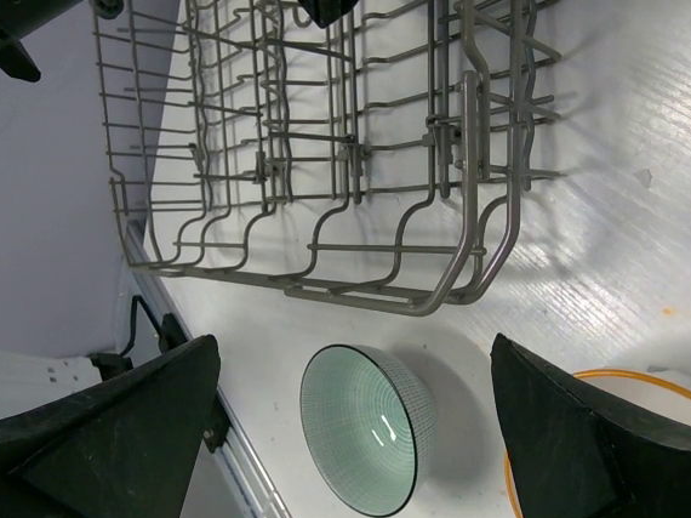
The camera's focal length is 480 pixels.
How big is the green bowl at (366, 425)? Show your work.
True size: about 11.0 cm
Edge pixels: (367, 347), (367, 516)
Apparent size = 516 - 347 = 169 px
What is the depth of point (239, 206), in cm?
48.9
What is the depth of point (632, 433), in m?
0.074
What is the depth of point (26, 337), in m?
0.810
